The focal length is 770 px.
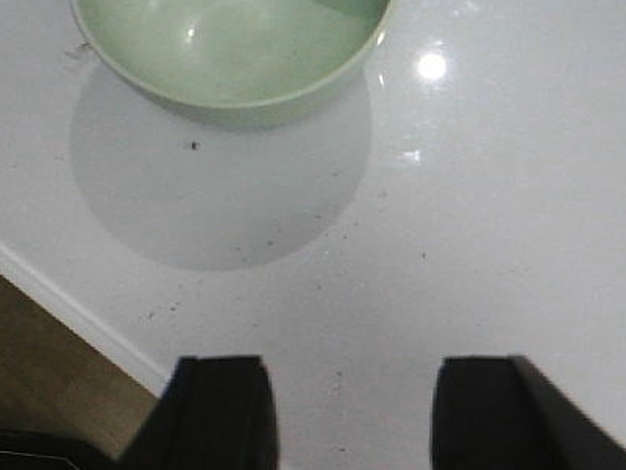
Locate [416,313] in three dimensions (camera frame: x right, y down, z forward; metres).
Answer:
(0.043, 0.033, 0.322)

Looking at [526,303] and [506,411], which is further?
[526,303]

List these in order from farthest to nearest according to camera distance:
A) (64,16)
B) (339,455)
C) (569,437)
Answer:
(64,16)
(339,455)
(569,437)

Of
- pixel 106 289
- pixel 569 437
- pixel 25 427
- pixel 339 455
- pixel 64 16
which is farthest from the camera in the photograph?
pixel 25 427

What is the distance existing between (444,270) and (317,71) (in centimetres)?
11.1

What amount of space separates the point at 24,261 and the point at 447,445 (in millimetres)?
273

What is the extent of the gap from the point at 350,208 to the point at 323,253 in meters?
0.024

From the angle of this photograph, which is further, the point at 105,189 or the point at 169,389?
the point at 105,189

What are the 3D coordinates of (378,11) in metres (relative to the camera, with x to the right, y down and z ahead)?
(0.027, -0.093, 0.317)

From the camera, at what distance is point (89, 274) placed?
33.0cm

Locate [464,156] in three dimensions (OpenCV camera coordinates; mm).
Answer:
(69, -35, 346)

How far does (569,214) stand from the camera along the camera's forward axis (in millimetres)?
336

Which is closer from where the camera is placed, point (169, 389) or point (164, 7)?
point (169, 389)

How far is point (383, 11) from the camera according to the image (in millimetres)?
307

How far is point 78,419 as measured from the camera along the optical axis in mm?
1037

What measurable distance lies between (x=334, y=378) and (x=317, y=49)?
0.154 m

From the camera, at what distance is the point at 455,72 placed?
36.2cm

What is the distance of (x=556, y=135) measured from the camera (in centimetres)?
34.9

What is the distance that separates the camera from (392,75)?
1.185ft

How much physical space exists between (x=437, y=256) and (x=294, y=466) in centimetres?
10.4

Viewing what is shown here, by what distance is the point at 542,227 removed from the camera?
1.096 feet

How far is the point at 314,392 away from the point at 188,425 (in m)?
0.220

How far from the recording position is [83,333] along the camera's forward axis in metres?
0.323
